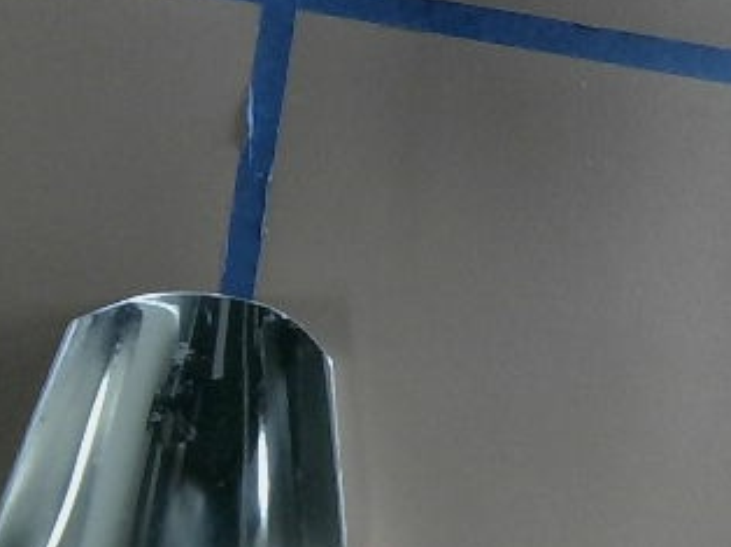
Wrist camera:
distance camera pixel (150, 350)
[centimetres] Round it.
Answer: 30cm or so.
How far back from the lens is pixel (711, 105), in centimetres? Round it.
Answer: 31cm.
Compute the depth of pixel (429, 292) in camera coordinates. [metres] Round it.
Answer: The camera is 0.31m from pixel (429, 292).
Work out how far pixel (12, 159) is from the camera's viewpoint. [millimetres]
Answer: 320mm or so.
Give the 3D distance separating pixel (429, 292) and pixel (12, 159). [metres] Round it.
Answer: Close to 0.12m.
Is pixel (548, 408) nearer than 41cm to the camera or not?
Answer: yes
